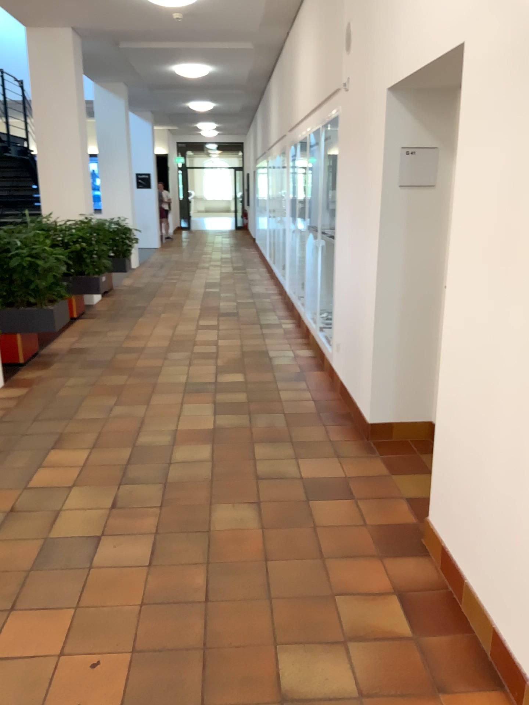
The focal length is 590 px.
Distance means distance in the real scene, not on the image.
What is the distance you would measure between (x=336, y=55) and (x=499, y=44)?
323 centimetres

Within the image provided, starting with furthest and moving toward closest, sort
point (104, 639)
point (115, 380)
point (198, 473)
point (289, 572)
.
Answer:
point (115, 380) → point (198, 473) → point (289, 572) → point (104, 639)

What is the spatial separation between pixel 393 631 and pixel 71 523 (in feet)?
5.20

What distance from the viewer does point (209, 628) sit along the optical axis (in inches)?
85.9

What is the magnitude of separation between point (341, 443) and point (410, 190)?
1614mm

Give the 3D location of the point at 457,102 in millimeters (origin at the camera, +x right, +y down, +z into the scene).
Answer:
(1077, -1349, 3266)

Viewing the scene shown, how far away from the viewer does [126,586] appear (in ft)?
7.91

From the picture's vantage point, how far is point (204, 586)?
2.41 m

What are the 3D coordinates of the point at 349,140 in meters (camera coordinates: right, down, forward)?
(0.61, -1.44, 4.14)

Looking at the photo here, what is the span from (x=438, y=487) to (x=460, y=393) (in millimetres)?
534

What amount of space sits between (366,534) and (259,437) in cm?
125

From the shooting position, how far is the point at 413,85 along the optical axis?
3.15 meters

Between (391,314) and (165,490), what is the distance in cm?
169

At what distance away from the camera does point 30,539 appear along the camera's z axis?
272 centimetres

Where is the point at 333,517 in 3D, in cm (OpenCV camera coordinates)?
(35, 86, 291)

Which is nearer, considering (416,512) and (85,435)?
(416,512)

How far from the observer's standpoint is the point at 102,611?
227 cm

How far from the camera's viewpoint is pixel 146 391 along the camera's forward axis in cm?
473

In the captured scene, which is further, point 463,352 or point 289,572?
point 289,572

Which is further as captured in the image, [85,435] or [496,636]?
[85,435]

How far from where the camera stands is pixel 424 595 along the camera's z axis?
2.34 meters

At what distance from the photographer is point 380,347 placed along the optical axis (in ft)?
12.0

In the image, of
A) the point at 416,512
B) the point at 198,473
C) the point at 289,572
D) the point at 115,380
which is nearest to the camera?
the point at 289,572
